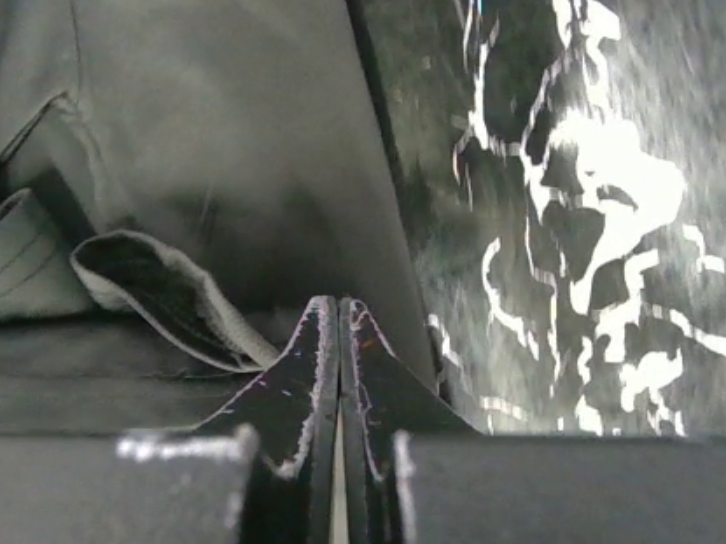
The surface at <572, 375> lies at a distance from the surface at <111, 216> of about 6.2 inches.
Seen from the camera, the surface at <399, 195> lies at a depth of 8.3 inches.
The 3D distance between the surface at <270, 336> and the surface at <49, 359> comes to 2.8 inches.
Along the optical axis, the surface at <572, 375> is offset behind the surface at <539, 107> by 1.2 inches.
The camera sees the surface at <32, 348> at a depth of 8.5 inches.
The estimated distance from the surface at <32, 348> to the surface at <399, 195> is 5.0 inches.
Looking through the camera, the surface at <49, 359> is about 8.5 inches away.
